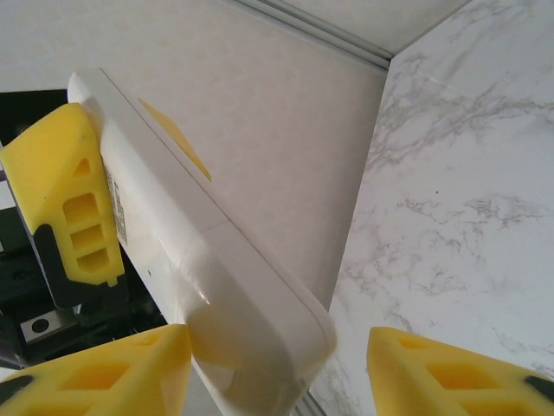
measured depth of the surface at (499, 46): 444 mm
camera range to the surface at (135, 207): 90 mm
shallower of the surface at (279, 113) and the surface at (80, 190): the surface at (80, 190)
farther from lens, the surface at (157, 213) or the surface at (117, 62): the surface at (117, 62)
